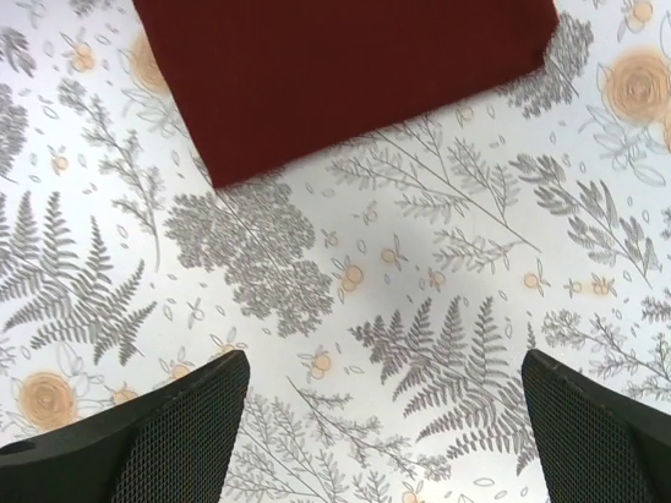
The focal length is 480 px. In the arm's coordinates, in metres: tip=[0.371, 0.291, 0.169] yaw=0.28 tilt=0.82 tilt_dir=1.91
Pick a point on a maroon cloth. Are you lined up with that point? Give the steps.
Maroon cloth: at (274, 80)
Where the gripper would land if lowered vertically: (404, 316)
Gap right in the picture ≈ -0.078 m
Gap up in the picture ≈ 0.143 m
Picture right, in the arm's axes = (cos(yaw), sin(yaw)) = (cos(0.28), sin(0.28)) = (0.961, 0.276)
Picture up, in the arm's axes = (-sin(yaw), cos(yaw)) = (-0.276, 0.961)
Move = gap right × picture right + gap up × picture up = -0.078 × (0.961, 0.276) + 0.143 × (-0.276, 0.961) = (-0.114, 0.116) m
Target = tip + move = (0.371, 0.291) + (-0.114, 0.116) = (0.257, 0.407) m
Length of the move = √((-0.114)² + 0.116²) = 0.163 m
Lined up (within 0.02 m)? 0.163 ≥ 0.02, so no
